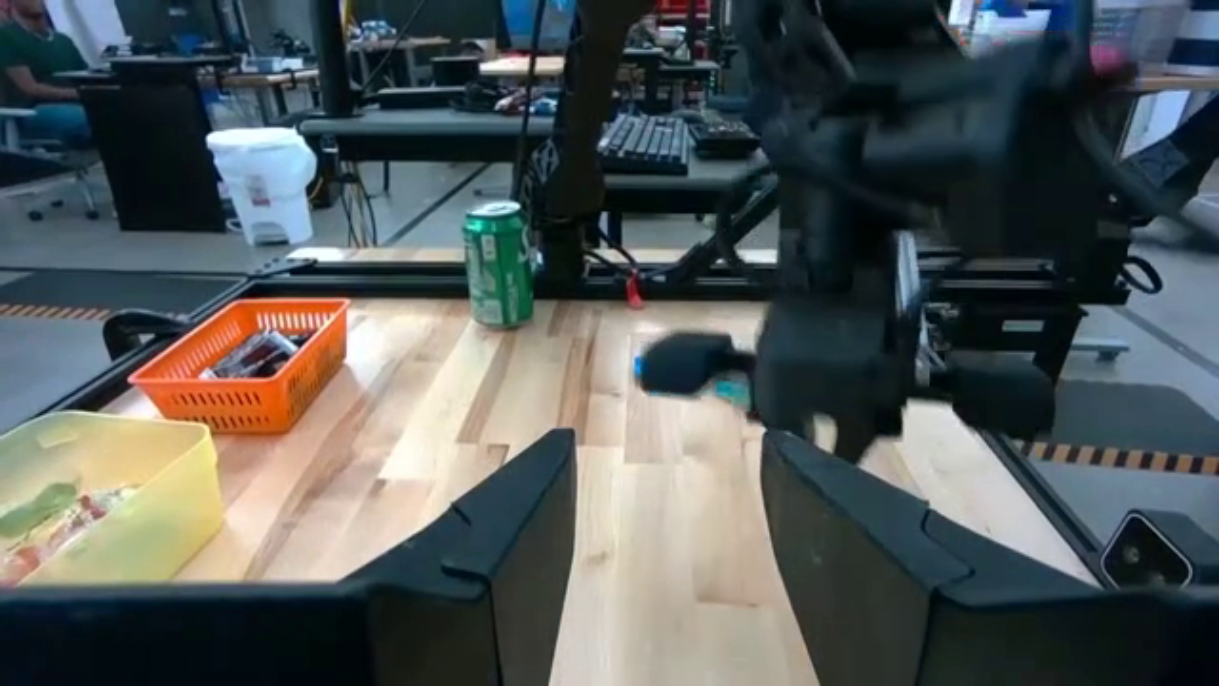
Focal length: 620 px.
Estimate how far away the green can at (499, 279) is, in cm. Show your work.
True span ≈ 12.4 cm
Endpoints: (493, 202), (504, 325)
Span in pixels = √((504 − 493)² + (325 − 202)²) = 123 px
Distance from the camera = focal length × true span / span in pixels = 620 × 12.4 / 123 = 62.5 cm
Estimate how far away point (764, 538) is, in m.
0.383
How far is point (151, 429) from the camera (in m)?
0.384
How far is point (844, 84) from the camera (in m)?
0.253
